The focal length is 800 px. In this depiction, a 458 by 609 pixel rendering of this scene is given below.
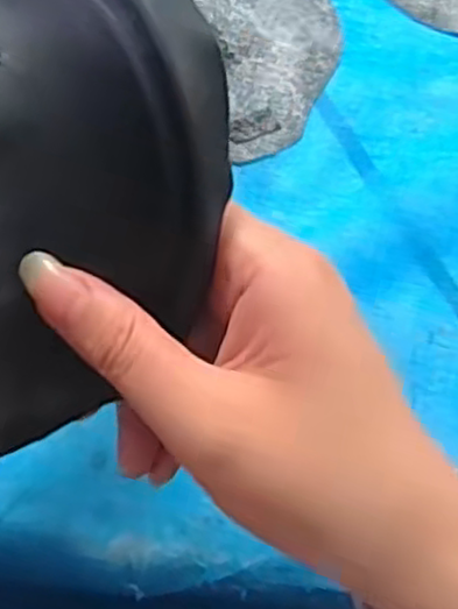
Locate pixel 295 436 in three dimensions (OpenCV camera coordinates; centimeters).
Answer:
(1.4, 3.0, 19.6)

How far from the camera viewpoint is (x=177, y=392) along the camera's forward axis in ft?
0.645

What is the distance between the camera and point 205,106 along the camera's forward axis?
19.4cm

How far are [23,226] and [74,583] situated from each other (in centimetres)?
16.3

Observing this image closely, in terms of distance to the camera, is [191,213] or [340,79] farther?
[340,79]

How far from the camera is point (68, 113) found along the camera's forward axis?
7.88 inches

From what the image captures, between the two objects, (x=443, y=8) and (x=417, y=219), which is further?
(x=443, y=8)

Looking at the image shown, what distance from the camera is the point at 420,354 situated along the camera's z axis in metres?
0.349

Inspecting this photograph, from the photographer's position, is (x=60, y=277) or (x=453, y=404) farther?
(x=453, y=404)

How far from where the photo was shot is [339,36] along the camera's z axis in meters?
0.397

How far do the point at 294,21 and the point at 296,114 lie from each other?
5.4cm

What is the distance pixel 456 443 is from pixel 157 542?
4.78 inches

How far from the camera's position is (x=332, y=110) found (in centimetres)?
38.6

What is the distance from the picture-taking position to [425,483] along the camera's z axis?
8.39 inches

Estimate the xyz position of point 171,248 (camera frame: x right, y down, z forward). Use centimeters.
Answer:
(-1.5, -1.4, 20.2)

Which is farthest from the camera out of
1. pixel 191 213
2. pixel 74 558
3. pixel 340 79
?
pixel 340 79

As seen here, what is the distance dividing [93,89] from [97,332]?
0.205 ft

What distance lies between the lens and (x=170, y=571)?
1.019ft

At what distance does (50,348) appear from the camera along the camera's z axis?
0.214 m

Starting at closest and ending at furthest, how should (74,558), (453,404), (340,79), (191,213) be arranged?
(191,213) → (74,558) → (453,404) → (340,79)

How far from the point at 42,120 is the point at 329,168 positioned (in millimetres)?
198

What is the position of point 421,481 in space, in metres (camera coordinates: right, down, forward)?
(0.046, 0.042, 0.212)
